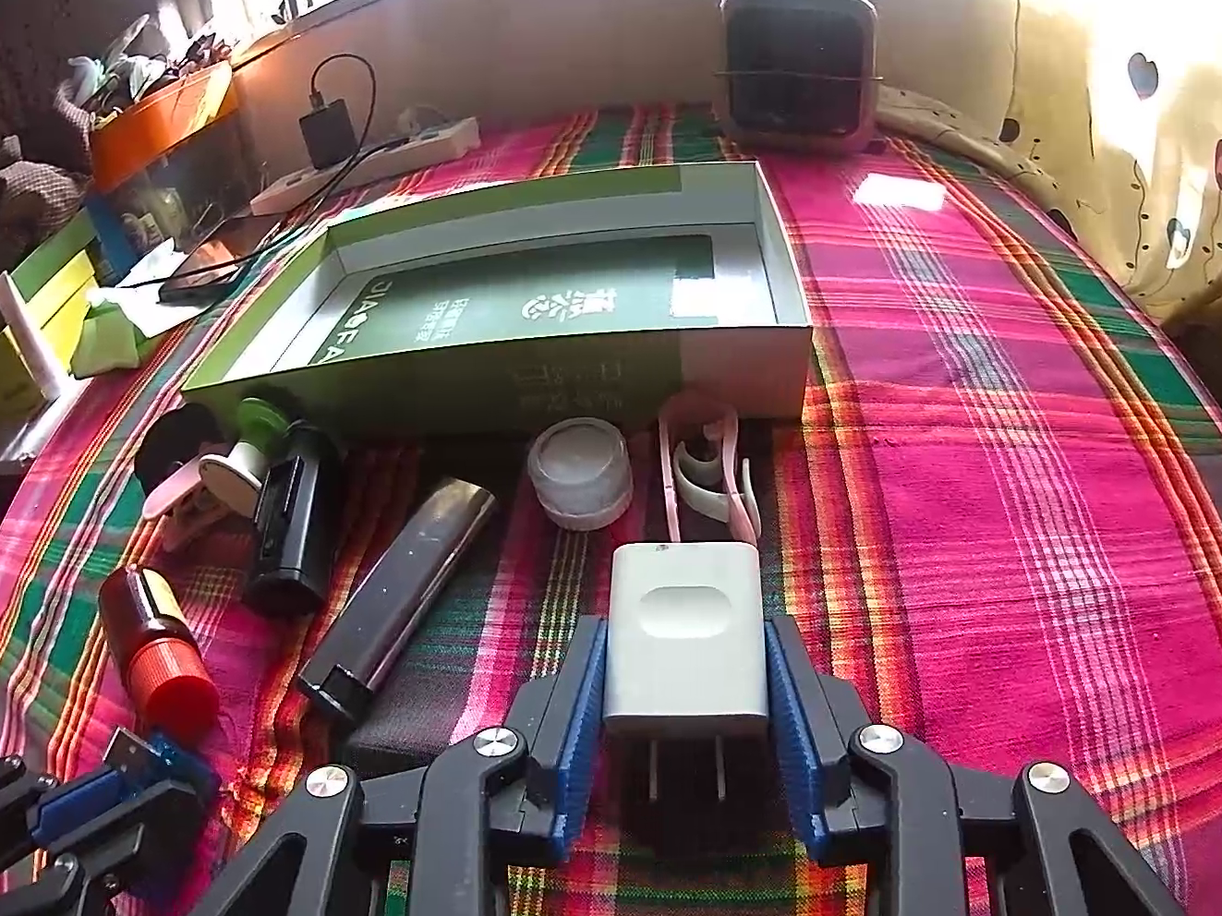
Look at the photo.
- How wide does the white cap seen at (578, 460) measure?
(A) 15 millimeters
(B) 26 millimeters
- B
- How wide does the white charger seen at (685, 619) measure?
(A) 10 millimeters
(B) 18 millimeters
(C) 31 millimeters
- C
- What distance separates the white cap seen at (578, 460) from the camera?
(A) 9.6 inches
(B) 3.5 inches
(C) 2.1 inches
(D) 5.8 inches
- D
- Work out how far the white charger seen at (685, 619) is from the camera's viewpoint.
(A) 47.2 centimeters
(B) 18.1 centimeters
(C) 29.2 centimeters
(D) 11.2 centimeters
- D
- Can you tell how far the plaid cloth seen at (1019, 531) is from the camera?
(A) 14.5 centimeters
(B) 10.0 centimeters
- A
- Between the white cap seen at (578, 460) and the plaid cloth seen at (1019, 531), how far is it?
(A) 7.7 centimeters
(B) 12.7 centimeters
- B
